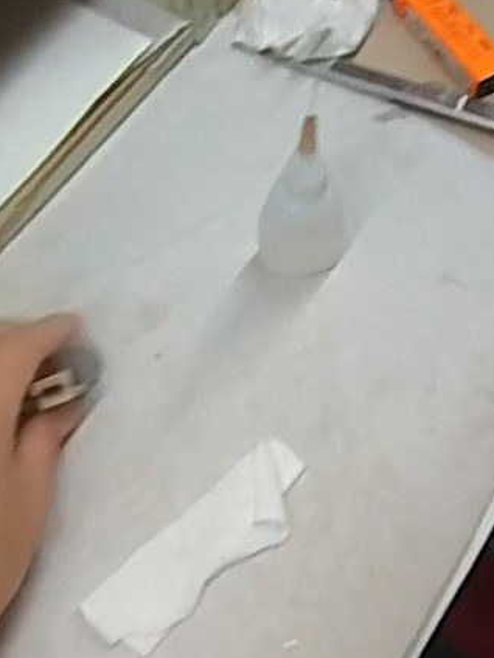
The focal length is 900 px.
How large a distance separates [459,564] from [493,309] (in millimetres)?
108

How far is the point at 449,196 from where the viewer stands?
392mm

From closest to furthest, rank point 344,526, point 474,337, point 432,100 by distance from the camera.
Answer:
point 344,526 → point 474,337 → point 432,100

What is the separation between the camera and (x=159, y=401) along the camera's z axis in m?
0.35

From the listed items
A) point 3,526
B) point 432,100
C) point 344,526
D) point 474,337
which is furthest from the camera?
point 432,100

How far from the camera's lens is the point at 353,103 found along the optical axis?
41.3 centimetres

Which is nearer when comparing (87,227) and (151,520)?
(151,520)

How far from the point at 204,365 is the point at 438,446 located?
9.8cm

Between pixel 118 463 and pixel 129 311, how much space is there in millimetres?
66

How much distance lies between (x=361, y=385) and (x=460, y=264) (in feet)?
0.24

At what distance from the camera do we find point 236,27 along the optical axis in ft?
1.42

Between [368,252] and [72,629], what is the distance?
190mm

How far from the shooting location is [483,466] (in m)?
0.34

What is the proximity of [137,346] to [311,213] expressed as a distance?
89mm

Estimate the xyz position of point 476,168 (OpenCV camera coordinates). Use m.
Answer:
(0.102, -0.071, 0.397)

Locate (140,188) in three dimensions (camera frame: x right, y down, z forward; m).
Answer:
(-0.046, -0.061, 0.397)

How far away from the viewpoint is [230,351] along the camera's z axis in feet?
1.19

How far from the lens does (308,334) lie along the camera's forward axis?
36.3cm

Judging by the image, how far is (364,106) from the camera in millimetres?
412

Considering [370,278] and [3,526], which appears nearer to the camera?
[3,526]

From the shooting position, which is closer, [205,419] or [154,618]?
[154,618]

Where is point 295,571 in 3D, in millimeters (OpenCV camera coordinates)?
(17, 87, 315)

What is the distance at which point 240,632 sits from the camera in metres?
0.31
